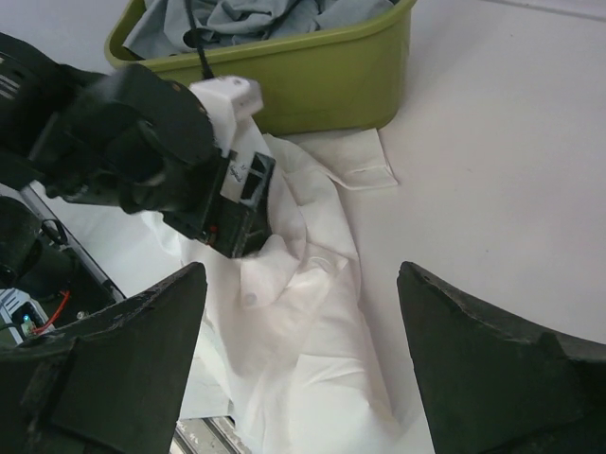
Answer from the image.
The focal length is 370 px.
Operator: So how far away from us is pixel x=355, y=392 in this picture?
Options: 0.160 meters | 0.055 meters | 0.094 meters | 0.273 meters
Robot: 0.273 meters
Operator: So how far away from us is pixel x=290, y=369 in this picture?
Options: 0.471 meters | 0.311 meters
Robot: 0.311 meters
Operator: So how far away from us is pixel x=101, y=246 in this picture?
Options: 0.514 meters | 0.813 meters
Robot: 0.514 meters
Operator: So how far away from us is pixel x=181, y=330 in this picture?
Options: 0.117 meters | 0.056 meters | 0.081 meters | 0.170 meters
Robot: 0.117 meters
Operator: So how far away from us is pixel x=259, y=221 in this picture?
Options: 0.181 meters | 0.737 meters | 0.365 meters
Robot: 0.365 meters
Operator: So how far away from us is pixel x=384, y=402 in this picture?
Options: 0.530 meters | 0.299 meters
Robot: 0.299 meters
